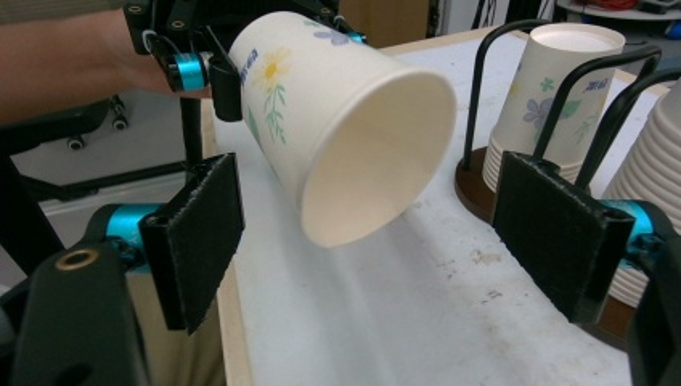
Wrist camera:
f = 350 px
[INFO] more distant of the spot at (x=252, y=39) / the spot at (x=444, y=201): the spot at (x=444, y=201)
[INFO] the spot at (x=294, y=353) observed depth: 21.4 cm
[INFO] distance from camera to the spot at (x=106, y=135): 178.1 cm
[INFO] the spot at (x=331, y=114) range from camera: 9.8 cm
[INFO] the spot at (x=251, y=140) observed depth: 40.1 cm
